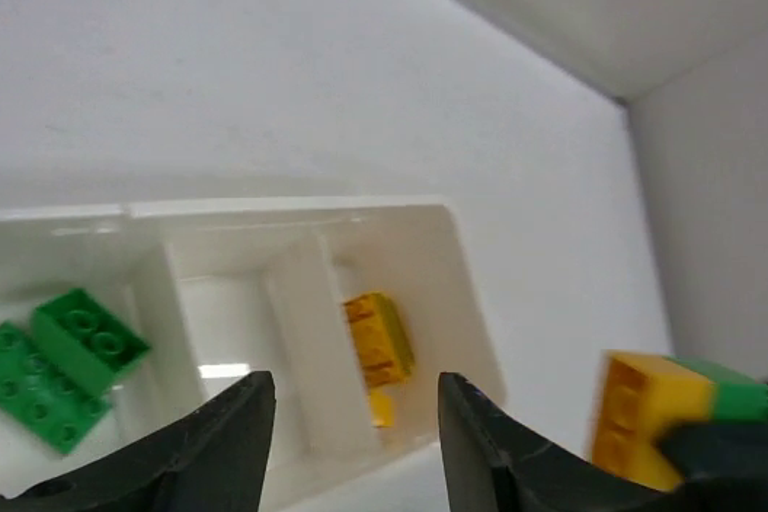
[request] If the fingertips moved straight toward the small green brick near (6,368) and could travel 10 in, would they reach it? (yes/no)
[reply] Yes
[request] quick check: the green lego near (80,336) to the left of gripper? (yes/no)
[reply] Yes
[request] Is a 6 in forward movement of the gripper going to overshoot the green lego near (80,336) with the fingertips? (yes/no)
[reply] Yes
